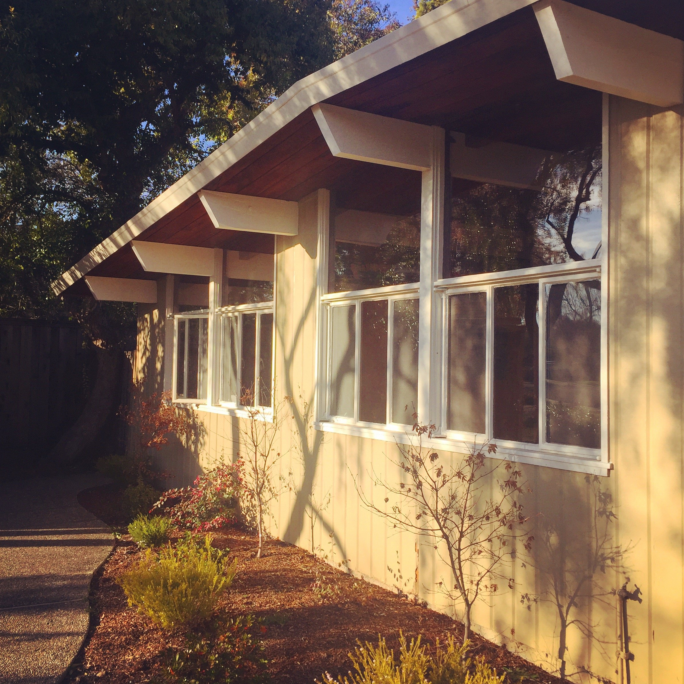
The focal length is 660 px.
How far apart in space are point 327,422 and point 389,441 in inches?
38.3

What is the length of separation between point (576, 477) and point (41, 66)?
997cm

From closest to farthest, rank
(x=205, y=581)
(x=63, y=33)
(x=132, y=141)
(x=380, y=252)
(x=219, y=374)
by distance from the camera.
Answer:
(x=205, y=581), (x=380, y=252), (x=219, y=374), (x=63, y=33), (x=132, y=141)

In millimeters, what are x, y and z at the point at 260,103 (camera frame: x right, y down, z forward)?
(-1777, -5196, 14292)

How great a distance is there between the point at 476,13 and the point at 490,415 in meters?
2.21

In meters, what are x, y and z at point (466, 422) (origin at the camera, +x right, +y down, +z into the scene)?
(0.80, 0.52, 4.23)

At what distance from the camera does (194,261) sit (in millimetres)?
8090

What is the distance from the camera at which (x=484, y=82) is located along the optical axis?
3862mm

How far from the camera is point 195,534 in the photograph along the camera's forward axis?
18.4ft

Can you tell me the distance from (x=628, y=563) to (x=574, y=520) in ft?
1.11

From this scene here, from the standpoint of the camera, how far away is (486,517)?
3.86 meters

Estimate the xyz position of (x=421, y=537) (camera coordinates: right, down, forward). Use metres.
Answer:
(0.55, 1.36, 4.57)

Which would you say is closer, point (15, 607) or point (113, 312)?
point (15, 607)

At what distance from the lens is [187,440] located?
28.2 feet

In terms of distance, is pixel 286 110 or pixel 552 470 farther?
pixel 286 110

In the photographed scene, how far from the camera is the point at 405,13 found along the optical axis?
22764 mm

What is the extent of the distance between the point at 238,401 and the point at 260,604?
124 inches

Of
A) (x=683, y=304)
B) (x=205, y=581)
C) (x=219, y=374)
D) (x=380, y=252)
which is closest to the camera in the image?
(x=683, y=304)

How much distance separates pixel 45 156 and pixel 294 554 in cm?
909

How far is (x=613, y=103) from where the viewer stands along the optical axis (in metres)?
3.38

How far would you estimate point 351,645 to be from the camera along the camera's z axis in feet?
12.8

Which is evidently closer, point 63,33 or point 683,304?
point 683,304

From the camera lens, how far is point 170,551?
180 inches
